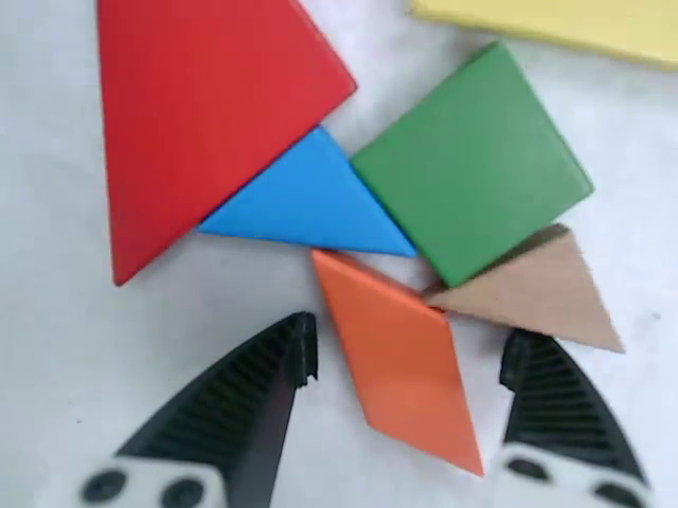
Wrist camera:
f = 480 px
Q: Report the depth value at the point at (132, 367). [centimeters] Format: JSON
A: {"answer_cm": 11.7}
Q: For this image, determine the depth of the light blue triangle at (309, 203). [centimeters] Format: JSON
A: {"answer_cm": 9.0}
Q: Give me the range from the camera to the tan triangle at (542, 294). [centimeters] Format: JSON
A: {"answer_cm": 9.5}
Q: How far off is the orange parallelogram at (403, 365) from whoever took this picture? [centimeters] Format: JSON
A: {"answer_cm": 10.6}
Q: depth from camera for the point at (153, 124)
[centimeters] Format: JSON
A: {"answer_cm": 8.8}
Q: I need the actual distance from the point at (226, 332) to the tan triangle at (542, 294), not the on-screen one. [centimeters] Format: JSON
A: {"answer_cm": 7.0}
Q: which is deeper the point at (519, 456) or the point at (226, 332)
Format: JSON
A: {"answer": "point at (226, 332)"}
